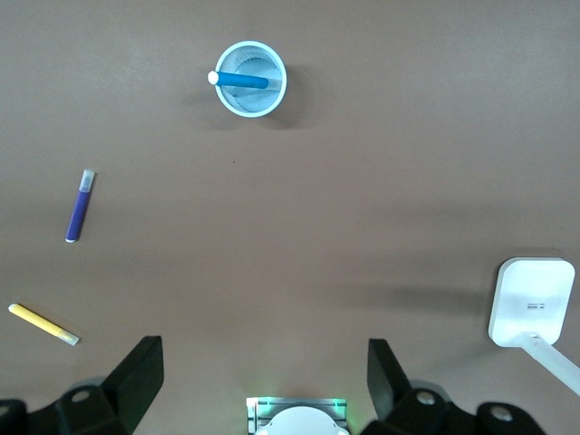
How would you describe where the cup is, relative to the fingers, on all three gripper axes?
Left 48 millimetres, up 192 millimetres, forward 395 millimetres.
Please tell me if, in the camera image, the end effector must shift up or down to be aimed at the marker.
Up.
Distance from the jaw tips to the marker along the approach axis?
About 315 millimetres.
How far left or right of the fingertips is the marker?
Left 50 millimetres.
